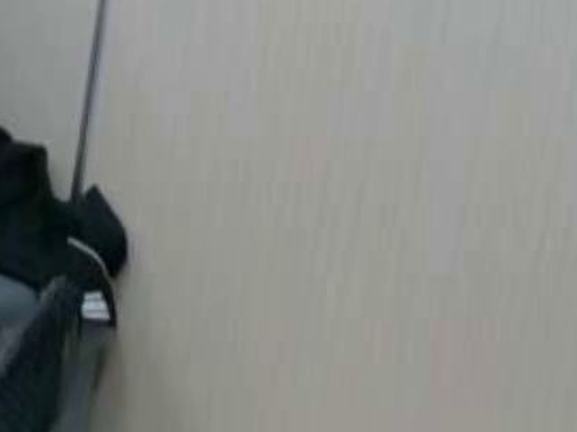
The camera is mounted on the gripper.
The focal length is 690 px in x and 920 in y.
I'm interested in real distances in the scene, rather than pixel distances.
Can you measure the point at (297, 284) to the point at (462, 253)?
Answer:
0.31m
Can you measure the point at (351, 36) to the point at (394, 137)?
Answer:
0.16m
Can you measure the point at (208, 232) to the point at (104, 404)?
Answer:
0.35m
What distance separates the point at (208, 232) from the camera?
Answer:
1.38m
